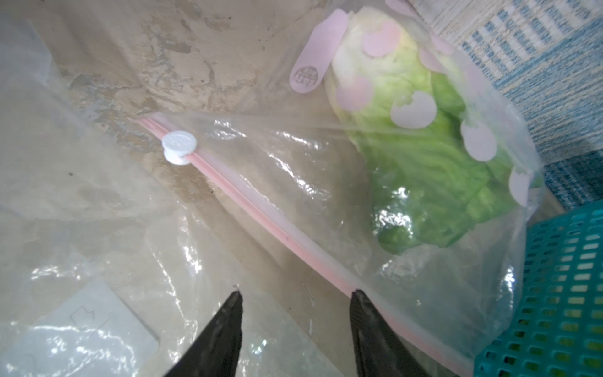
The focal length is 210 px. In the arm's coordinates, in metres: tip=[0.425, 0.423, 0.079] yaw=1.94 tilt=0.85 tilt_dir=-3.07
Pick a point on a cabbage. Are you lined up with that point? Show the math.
Cabbage: pixel (438, 191)
Going straight down, the gripper lands at: (273, 293)
Error right in the image ≈ 0.096 m
Error up in the image ≈ 0.060 m
Image right, in the arm's axes = (cos(yaw), sin(yaw)) = (cos(1.94), sin(1.94)) = (-0.361, 0.933)
Image up, in the arm's axes = (-sin(yaw), cos(yaw)) = (-0.933, -0.361)
Move = error right × image right + error up × image up = 0.096 × (-0.361, 0.933) + 0.060 × (-0.933, -0.361) = (-0.091, 0.068) m
Target = tip + move = (0.425, 0.423) + (-0.091, 0.068) = (0.334, 0.491) m
Length of the move = √((-0.091)² + 0.068²) = 0.114 m
Lined up (within 0.02 m)? 0.114 ≥ 0.02, so no
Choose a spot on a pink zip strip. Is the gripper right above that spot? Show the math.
Pink zip strip: pixel (155, 123)
Going straight down, the gripper lands at: (273, 293)
Error right in the image ≈ -0.091 m
Error up in the image ≈ 0.105 m
Image right, in the arm's axes = (cos(yaw), sin(yaw)) = (cos(1.94), sin(1.94)) = (-0.361, 0.933)
Image up, in the arm's axes = (-sin(yaw), cos(yaw)) = (-0.933, -0.361)
Move = error right × image right + error up × image up = -0.091 × (-0.361, 0.933) + 0.105 × (-0.933, -0.361) = (-0.065, -0.123) m
Target = tip + move = (0.425, 0.423) + (-0.065, -0.123) = (0.360, 0.300) m
Length of the move = √((-0.065)² + (-0.123)²) = 0.139 m
Lined up (within 0.02 m)? 0.139 ≥ 0.02, so no
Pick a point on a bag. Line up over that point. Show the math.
Bag: pixel (120, 275)
Going straight down, the gripper lands at: (273, 293)
Error right in the image ≈ -0.092 m
Error up in the image ≈ 0.011 m
Image right, in the arm's axes = (cos(yaw), sin(yaw)) = (cos(1.94), sin(1.94)) = (-0.361, 0.933)
Image up, in the arm's axes = (-sin(yaw), cos(yaw)) = (-0.933, -0.361)
Move = error right × image right + error up × image up = -0.092 × (-0.361, 0.933) + 0.011 × (-0.933, -0.361) = (0.023, -0.090) m
Target = tip + move = (0.425, 0.423) + (0.023, -0.090) = (0.448, 0.333) m
Length of the move = √(0.023² + (-0.090)²) = 0.093 m
Already lined up (within 0.02 m)? 0.093 ≥ 0.02, so no
